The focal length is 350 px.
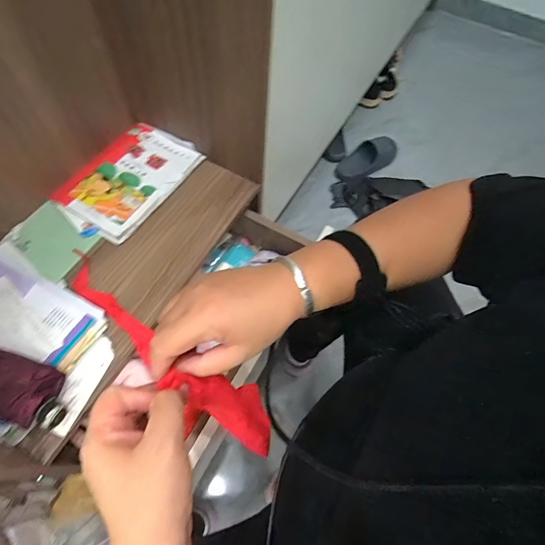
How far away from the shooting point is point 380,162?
1308 mm

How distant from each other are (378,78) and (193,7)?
1.109m

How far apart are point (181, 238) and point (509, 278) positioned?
0.531 metres

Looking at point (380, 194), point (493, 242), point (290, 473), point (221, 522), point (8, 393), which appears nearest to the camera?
point (493, 242)

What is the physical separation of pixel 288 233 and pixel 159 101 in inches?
14.56

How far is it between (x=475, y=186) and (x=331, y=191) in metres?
0.929

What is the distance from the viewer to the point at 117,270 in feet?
2.048

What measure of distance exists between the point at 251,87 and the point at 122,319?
1.484 feet

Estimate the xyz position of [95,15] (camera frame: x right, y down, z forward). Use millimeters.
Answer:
(-290, -420, 577)

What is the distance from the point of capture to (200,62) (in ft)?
1.953

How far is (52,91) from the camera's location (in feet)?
1.986

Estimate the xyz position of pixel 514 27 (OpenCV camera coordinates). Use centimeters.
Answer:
(123.2, -124.4, 183.3)

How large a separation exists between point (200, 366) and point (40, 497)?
0.466 m

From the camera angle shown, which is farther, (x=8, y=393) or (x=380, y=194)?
(x=380, y=194)

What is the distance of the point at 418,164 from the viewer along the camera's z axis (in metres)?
1.557

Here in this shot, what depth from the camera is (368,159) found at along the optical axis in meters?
1.307

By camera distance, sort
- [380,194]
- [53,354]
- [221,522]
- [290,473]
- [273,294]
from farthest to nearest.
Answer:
[380,194]
[221,522]
[53,354]
[290,473]
[273,294]

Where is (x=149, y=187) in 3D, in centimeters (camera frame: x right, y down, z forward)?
(-24.7, -16.9, 70.3)

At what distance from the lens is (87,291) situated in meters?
0.594

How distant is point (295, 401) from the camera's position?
92.0 centimetres

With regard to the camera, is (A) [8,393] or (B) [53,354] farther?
(B) [53,354]

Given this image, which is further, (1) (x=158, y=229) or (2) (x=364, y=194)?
(2) (x=364, y=194)

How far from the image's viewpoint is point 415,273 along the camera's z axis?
1.128 ft
